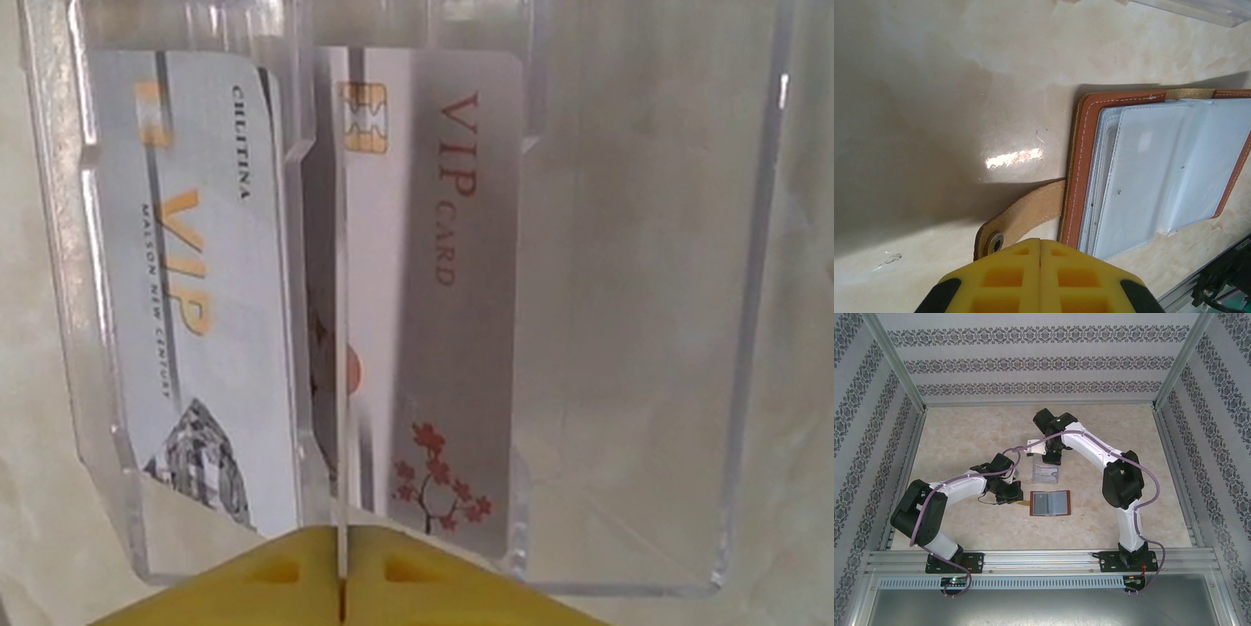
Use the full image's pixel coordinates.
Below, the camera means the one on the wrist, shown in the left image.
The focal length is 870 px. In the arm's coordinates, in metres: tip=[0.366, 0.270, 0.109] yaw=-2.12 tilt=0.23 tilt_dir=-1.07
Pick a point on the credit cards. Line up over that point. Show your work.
Credit cards: at (200, 304)
Going straight down, the gripper lands at: (307, 385)
Offset right in the picture ~ -0.017 m
Offset up in the picture ~ 0.011 m
Picture right, in the arm's axes = (cos(yaw), sin(yaw)) = (cos(-2.12), sin(-2.12)) = (-0.522, -0.853)
Picture up, in the arm's axes = (-sin(yaw), cos(yaw)) = (0.853, -0.522)
Move = offset right * picture right + offset up * picture up = -0.017 * (-0.522, -0.853) + 0.011 * (0.853, -0.522) = (0.018, 0.009) m
New position = tip + move = (0.366, 0.270) + (0.018, 0.009) = (0.384, 0.279) m
Length of the move = sqrt(0.018**2 + 0.009**2) = 0.02012 m
Lined up already (within 0.02 m)? 0.02012 >= 0.02, so no
